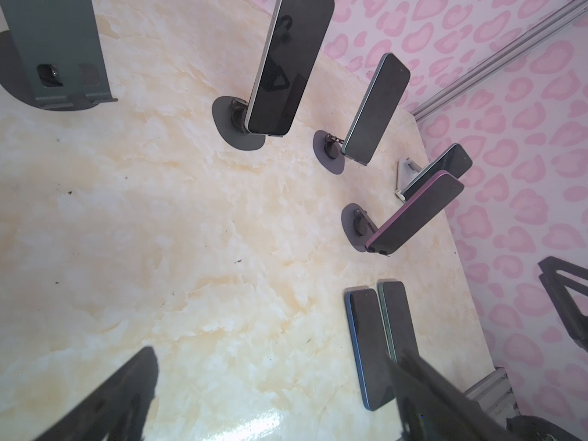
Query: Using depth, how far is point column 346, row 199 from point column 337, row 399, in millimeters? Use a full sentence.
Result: Measured point to point, point column 346, row 199 and point column 337, row 399 are 293 millimeters apart.
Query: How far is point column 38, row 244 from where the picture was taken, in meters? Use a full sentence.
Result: Point column 38, row 244 is at a depth of 0.179 meters.
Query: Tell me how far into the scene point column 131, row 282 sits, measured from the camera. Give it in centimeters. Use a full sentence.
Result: The range from the camera to point column 131, row 282 is 21.2 centimeters.
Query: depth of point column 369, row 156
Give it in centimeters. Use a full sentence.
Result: From the viewpoint of this photo, point column 369, row 156 is 44.0 centimeters away.
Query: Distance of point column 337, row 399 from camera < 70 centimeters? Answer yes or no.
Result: Yes.
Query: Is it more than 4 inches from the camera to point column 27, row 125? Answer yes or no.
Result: Yes.
